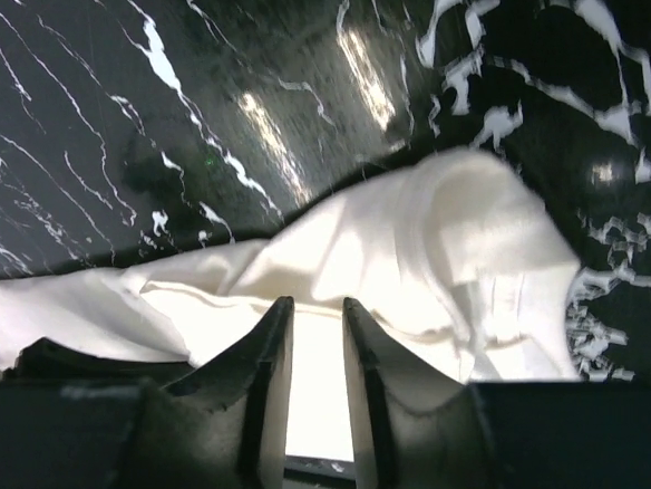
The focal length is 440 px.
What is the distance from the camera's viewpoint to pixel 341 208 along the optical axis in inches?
7.24

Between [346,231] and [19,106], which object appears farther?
[19,106]

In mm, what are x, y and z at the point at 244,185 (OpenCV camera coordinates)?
(-39, -28, 210)

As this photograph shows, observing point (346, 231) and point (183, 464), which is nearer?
point (183, 464)

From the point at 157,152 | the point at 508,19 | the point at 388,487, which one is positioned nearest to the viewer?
the point at 388,487

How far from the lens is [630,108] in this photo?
0.130 meters

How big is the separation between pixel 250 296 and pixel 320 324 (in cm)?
3.9

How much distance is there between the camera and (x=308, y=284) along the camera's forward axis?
0.681ft

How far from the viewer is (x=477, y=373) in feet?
0.709

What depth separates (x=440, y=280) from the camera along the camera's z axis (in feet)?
0.559

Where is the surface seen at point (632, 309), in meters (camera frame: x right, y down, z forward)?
(0.123, 0.026, 0.174)

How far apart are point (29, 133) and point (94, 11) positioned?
10.7 cm

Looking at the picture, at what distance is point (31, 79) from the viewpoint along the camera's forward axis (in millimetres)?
219

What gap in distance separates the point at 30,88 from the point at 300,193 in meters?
0.154

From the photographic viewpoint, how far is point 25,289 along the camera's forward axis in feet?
1.269

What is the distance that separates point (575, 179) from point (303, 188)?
0.351ft

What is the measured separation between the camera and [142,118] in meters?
0.207

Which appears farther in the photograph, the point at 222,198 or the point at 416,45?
the point at 222,198

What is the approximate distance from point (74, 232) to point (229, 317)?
0.148m

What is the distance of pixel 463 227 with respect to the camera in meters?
0.164

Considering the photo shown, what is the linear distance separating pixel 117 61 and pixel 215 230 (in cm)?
9.3

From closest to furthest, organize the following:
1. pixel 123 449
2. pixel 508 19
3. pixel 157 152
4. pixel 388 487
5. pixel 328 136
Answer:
pixel 123 449, pixel 388 487, pixel 508 19, pixel 328 136, pixel 157 152

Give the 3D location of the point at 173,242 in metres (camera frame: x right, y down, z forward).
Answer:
(-0.092, -0.001, 0.264)
